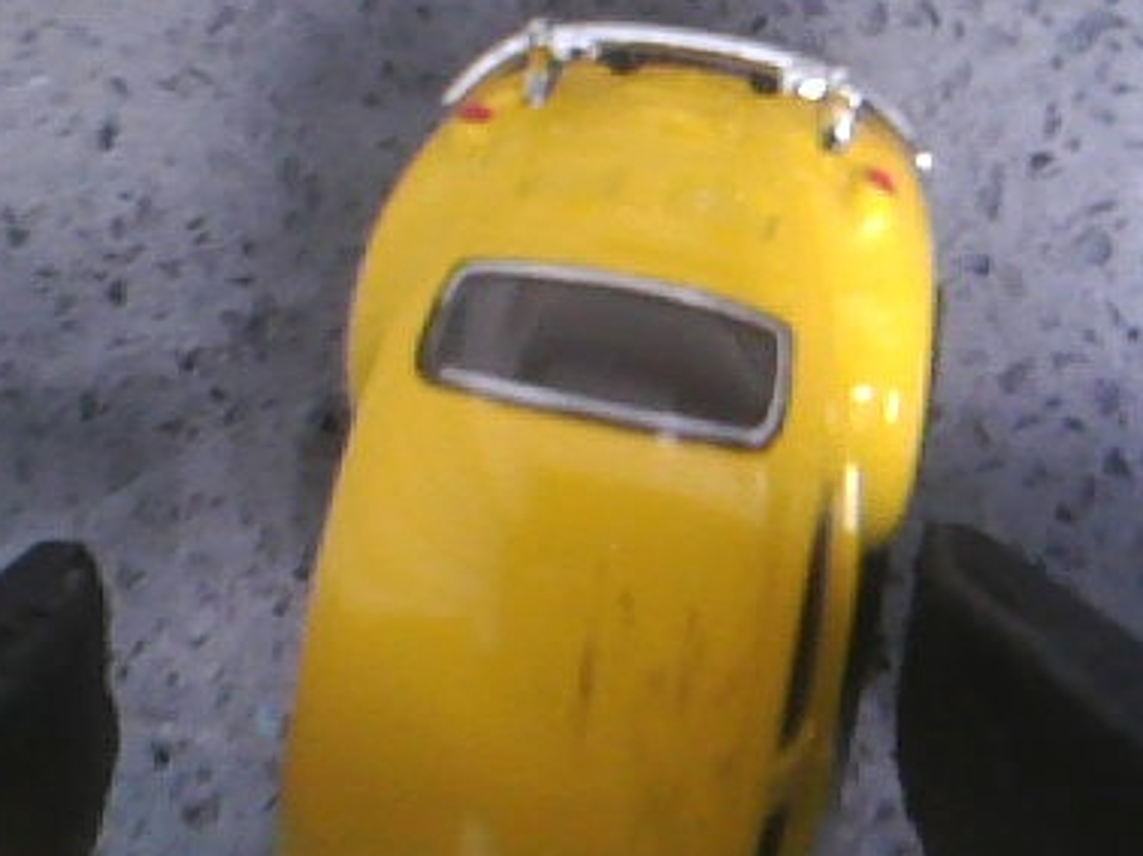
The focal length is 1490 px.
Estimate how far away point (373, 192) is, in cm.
13.8
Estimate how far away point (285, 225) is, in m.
0.142
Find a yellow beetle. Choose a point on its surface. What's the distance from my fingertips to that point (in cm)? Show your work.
Where the fingertips would meet: pixel (486, 714), depth ≈ 11.6 cm
Yellow beetle: pixel (642, 328), depth ≈ 9.8 cm
Ahead = object depth - fingertip depth = 9.8 - 11.6 = -1.8 cm
Right of the fingertips ≈ 1.0 cm
Down from the fingertips ≈ -3.1 cm
Total distance = √(ahead² + right² + down²) = √((-1.8)² + 1.0² + (-3.1)²) = 3.7 cm
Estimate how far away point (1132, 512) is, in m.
0.124
